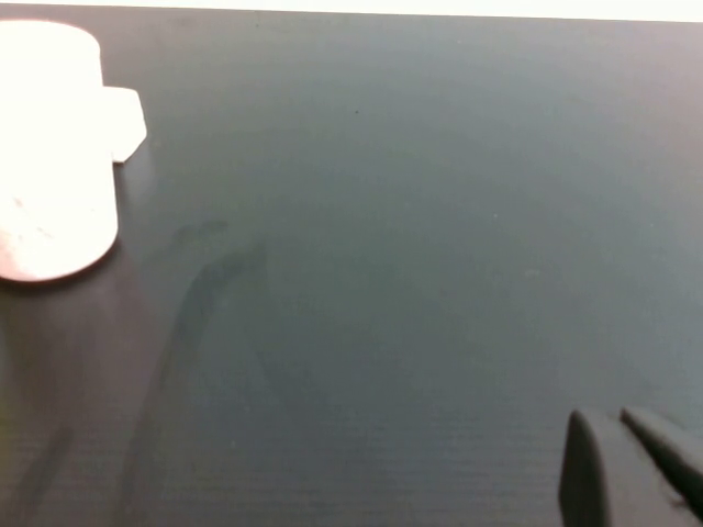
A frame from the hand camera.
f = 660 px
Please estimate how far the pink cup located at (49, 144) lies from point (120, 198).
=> approx. 77 mm
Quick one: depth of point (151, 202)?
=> approx. 276 mm
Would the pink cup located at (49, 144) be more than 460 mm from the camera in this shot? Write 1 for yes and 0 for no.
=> 0
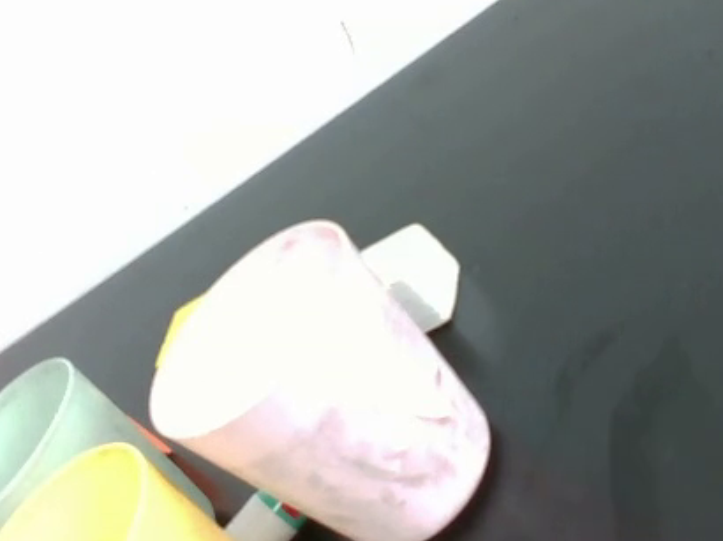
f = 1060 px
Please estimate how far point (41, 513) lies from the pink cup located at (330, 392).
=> approx. 89 mm
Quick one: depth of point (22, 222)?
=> approx. 558 mm
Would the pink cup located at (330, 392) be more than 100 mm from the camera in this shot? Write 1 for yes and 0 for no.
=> 1
